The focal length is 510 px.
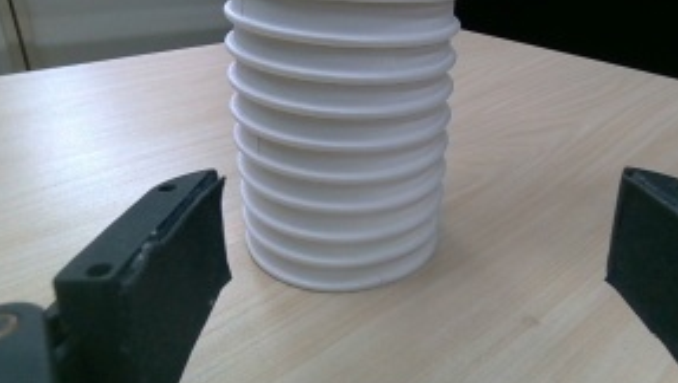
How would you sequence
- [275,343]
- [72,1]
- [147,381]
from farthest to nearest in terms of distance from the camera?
1. [72,1]
2. [275,343]
3. [147,381]

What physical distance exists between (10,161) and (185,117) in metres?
0.108

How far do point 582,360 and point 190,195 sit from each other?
14.8 cm

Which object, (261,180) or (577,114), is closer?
(261,180)

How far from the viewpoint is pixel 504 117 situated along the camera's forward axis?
371mm

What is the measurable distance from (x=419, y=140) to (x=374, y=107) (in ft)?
0.080

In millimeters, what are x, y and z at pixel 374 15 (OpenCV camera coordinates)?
(11, -54, 155)

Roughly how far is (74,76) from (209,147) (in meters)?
0.198

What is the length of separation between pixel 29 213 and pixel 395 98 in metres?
0.190

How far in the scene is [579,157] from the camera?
1.021 feet

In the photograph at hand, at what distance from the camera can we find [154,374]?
0.251 feet

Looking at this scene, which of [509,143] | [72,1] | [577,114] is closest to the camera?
[509,143]

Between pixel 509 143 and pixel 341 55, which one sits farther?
pixel 509 143

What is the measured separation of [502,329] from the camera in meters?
0.186

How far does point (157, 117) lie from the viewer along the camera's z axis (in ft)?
1.197

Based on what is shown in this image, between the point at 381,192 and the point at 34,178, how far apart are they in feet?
0.663

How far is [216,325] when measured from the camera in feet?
0.618

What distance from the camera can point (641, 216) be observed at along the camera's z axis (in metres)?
0.082

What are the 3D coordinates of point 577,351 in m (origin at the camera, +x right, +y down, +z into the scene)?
(0.083, 0.056, 0.177)

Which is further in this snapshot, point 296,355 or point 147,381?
point 296,355

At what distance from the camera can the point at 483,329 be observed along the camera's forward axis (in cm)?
18.6

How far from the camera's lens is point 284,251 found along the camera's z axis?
0.201 m

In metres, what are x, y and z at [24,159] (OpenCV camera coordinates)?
(-0.179, -0.019, 0.302)
